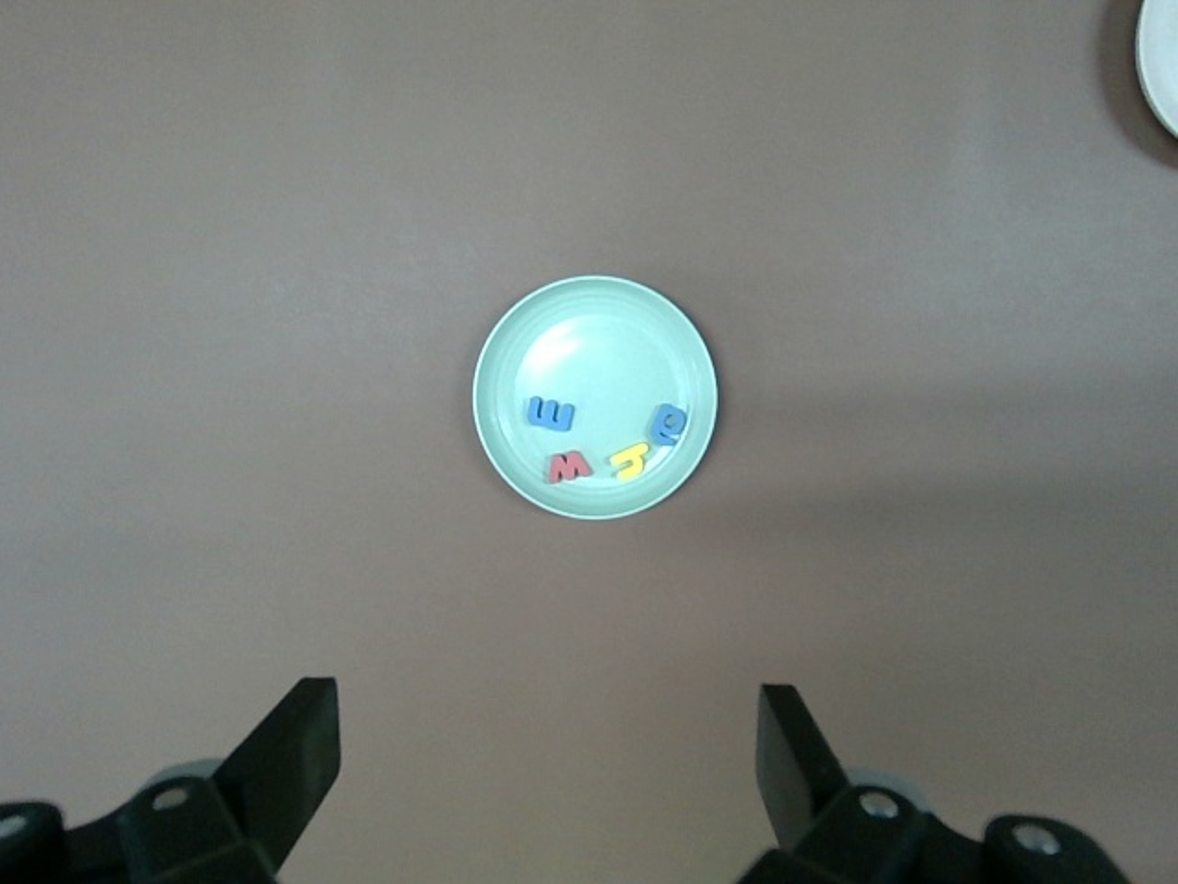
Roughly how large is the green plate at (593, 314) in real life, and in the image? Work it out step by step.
Actual size ≈ 20.2 cm
Edge pixels: (472, 398), (718, 398)
Size in the image = 718 - 472 = 246 px
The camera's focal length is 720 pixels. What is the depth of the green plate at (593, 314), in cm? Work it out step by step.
Depth = focal length * actual size / size in the image = 720 * 20.2 / 246 = 59.1 cm
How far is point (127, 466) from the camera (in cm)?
63.2
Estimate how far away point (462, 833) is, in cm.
67.4
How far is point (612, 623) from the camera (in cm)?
63.7
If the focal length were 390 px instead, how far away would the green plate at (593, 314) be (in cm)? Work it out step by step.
Depth = focal length * actual size / size in the image = 390 * 20.2 / 246 = 32.0 cm
